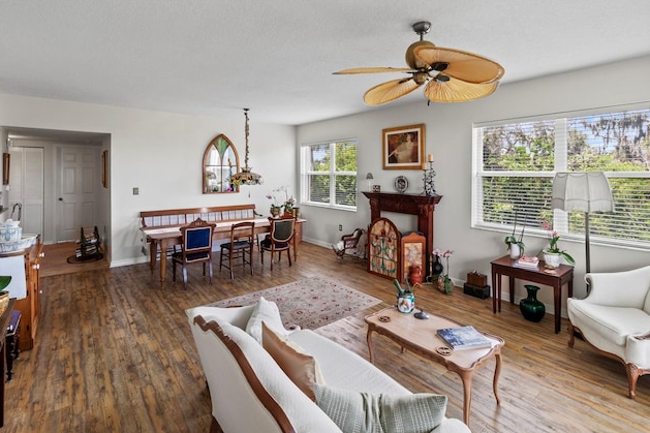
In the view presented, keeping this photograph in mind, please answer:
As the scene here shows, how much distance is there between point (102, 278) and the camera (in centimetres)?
484

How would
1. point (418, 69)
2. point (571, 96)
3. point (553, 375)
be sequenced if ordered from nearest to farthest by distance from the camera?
1. point (418, 69)
2. point (553, 375)
3. point (571, 96)

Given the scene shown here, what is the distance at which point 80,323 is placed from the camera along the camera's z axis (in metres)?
3.37

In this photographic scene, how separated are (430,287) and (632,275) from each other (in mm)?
2113

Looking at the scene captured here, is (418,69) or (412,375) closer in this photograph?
(418,69)

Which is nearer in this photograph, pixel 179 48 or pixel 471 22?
pixel 471 22

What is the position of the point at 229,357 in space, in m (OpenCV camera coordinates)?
(-0.38, 0.56, 1.35)

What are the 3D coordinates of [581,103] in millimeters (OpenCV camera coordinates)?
(2556, -1123, 3338)

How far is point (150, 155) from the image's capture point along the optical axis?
564cm

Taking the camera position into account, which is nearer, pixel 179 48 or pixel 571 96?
pixel 179 48

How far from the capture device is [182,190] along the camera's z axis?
6.02 metres

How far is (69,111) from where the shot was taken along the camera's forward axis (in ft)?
16.1

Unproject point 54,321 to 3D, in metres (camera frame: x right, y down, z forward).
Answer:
(-2.73, 1.06, 3.40)

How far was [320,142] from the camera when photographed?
22.3 ft

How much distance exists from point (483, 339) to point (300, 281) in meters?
2.90

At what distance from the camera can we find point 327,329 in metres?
3.31

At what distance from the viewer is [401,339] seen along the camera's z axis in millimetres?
2266

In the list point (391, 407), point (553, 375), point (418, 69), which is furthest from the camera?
point (553, 375)

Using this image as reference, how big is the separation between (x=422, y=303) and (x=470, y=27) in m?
2.84

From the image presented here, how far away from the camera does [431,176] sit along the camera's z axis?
4703 mm

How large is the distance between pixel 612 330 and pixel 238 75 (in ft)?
13.1

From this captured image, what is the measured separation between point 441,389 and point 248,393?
1.69 metres

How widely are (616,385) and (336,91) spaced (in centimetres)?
392
